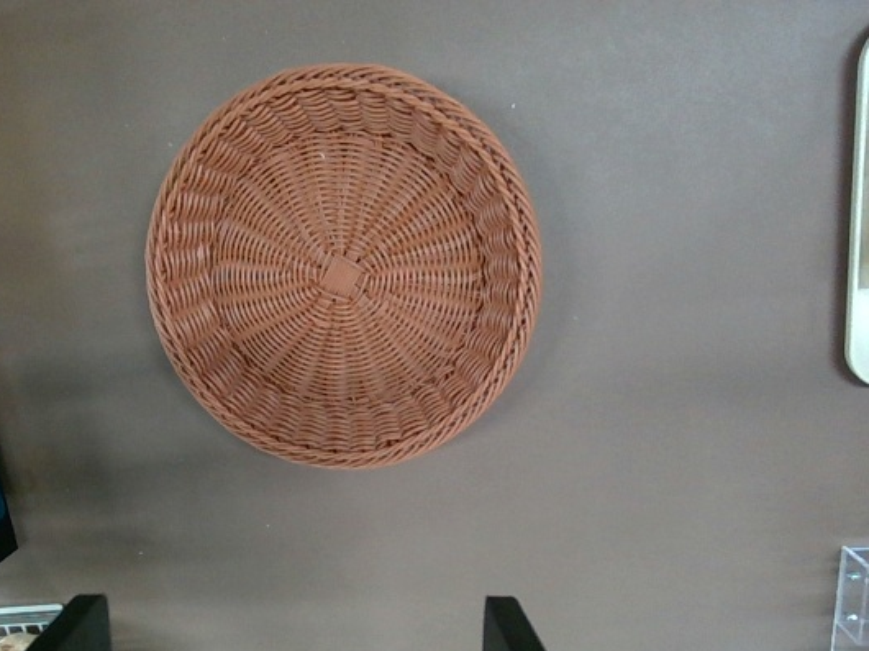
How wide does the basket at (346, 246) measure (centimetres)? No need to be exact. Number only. 29
